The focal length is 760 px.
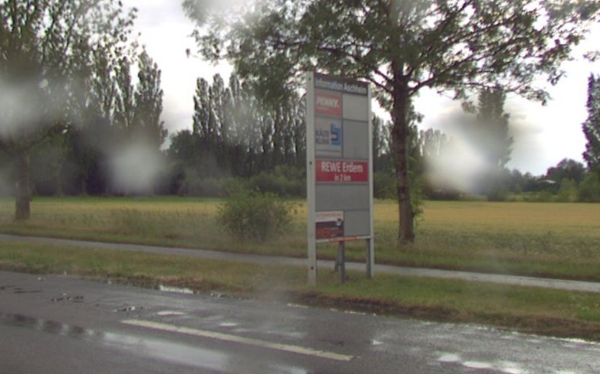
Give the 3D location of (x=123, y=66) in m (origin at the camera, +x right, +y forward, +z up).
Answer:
(-6.56, 27.76, 4.34)

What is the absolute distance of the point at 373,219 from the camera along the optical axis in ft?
43.7

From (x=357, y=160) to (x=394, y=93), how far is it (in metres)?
6.56

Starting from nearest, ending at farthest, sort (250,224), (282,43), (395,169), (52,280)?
(52,280)
(282,43)
(395,169)
(250,224)

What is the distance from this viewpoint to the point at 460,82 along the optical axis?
767 inches

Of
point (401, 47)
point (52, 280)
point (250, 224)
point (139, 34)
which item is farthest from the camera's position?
point (139, 34)

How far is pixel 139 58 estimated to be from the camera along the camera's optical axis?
3091 cm

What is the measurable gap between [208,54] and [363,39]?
4181 mm

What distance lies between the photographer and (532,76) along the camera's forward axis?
18858mm

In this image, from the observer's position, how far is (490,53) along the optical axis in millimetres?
17708

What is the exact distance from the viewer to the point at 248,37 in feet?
56.8

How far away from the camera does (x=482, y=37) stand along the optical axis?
62.0ft

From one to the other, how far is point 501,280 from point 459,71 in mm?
5924

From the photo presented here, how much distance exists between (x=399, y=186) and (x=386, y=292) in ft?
26.9

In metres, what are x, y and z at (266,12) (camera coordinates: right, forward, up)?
(-0.78, 17.36, 3.87)

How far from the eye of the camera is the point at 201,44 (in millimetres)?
17302

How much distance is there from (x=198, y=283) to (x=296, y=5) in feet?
27.7

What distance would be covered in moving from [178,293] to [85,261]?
11.3ft

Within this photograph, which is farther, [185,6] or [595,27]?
[185,6]

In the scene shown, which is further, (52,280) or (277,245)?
(277,245)

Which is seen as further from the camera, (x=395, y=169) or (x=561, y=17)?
(x=395, y=169)

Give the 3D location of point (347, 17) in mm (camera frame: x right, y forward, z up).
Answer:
(1091, 18144, 3882)

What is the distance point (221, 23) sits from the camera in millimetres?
17802
